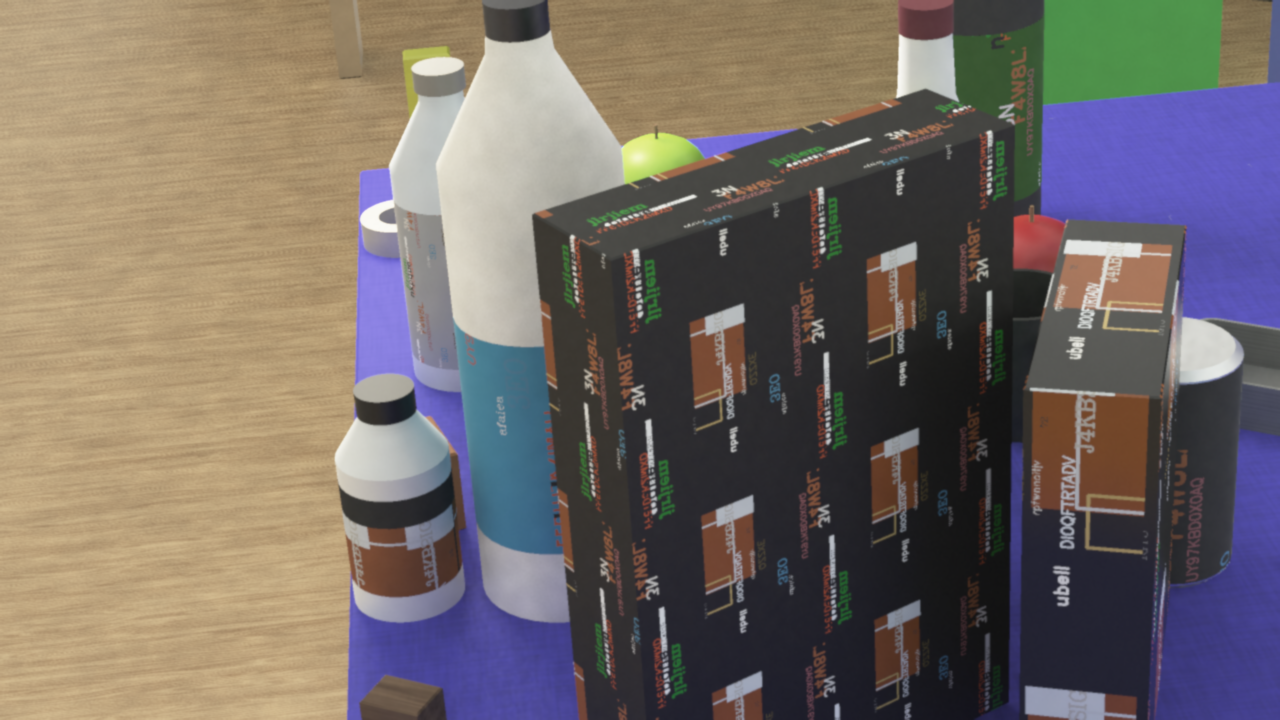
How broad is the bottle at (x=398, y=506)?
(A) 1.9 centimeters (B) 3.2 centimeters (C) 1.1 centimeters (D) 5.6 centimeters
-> D
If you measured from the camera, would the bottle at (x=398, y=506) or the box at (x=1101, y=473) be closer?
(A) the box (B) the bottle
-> A
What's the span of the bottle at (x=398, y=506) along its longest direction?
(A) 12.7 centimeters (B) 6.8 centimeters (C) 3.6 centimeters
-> A
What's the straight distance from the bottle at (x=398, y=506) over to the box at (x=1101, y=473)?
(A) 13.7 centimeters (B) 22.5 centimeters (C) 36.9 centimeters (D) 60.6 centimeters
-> C
